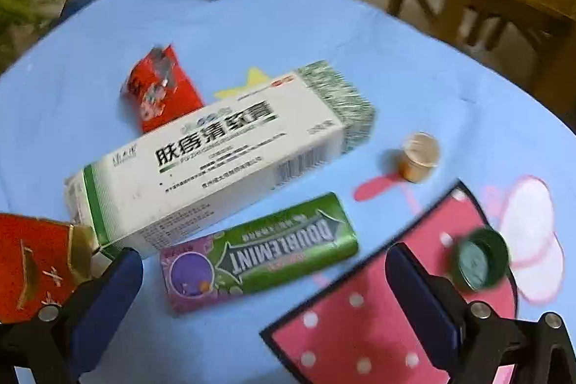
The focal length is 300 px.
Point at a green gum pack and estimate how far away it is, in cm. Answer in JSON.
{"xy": [264, 254], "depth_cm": 12.1}
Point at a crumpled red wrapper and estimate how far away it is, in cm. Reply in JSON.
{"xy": [160, 87], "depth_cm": 16.7}
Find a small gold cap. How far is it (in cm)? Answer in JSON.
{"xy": [419, 156], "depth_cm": 14.0}
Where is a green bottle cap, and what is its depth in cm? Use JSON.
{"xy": [482, 259], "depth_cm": 11.4}
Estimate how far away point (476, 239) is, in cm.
11.7
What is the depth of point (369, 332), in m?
0.11
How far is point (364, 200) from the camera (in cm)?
13.9
